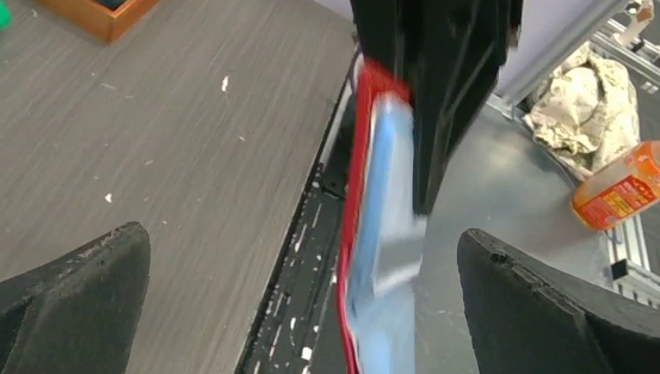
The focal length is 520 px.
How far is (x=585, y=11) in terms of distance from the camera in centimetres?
81.0

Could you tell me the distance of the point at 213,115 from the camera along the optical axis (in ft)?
2.135

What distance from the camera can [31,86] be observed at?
558 mm

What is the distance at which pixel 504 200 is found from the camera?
809 mm

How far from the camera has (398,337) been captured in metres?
0.194

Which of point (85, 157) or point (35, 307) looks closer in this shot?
point (35, 307)

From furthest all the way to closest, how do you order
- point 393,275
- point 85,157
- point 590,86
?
1. point 590,86
2. point 85,157
3. point 393,275

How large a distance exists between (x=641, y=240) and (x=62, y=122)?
92.6 centimetres

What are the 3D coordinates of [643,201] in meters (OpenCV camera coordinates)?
(0.466, 0.021, 0.780)

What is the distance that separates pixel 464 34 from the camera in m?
0.183

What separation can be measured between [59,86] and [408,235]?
0.520 meters

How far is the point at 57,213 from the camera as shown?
0.500m

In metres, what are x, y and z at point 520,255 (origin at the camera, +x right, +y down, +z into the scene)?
(0.043, 0.015, 0.117)

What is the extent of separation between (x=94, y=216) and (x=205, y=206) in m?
0.118

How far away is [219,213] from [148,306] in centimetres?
13.2

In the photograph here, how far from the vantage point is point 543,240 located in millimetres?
800

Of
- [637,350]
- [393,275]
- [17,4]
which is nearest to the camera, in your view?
[637,350]

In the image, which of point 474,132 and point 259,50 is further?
point 474,132

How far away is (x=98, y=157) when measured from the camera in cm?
55.0

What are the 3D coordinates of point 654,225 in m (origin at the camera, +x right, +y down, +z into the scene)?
(1.598, 0.187, 2.590)

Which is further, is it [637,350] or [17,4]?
[17,4]

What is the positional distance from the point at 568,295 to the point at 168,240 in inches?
19.38

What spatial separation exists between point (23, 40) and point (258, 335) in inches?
17.13
